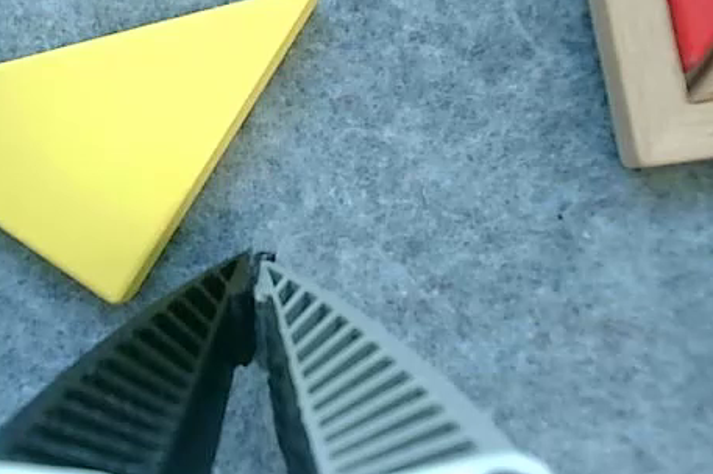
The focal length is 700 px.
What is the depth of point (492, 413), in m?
0.123
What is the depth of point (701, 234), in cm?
12.1
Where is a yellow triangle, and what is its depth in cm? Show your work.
Position in the image: (83, 144)
Endpoints: (75, 43), (138, 285)
Size in the image = √((138 − 75)² + (285 − 43)²) = 250 px
Physical size ≈ 4.5 cm
Depth = focal length × physical size ÷ size in the image = 700 × 4.5 ÷ 250 = 12.6 cm
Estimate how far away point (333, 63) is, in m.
0.129
